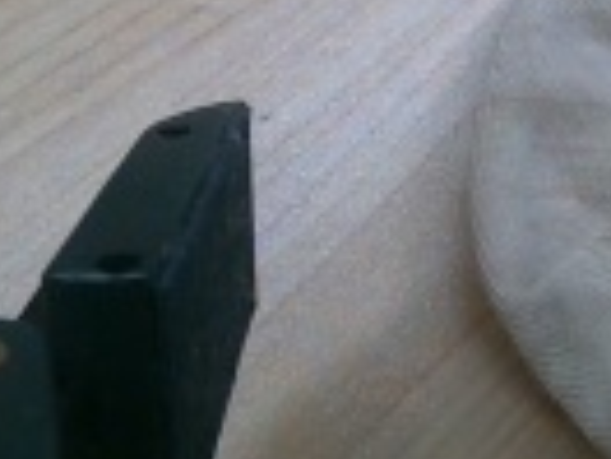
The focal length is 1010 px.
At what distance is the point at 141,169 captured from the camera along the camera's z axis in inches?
3.46

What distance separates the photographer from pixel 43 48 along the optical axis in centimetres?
15.2

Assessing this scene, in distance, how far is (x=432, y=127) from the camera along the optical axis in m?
0.146

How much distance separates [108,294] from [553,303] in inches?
2.86

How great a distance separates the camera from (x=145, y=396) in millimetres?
75

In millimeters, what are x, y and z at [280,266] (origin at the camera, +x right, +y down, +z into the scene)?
(-3, 5, 137)

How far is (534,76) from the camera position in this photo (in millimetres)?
143

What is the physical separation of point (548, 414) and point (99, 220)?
0.237 feet

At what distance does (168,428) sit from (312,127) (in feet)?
0.252

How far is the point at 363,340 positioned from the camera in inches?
5.24

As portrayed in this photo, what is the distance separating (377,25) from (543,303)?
51mm

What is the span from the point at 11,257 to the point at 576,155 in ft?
0.252

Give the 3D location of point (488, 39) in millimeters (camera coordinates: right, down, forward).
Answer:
(28, -29, 152)

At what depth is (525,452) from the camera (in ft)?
0.417

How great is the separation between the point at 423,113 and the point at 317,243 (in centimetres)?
2.6

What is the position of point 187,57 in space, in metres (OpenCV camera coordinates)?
(-0.017, -0.026, 0.151)

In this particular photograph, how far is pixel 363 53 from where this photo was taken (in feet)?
0.495

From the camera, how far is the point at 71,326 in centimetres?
7.3
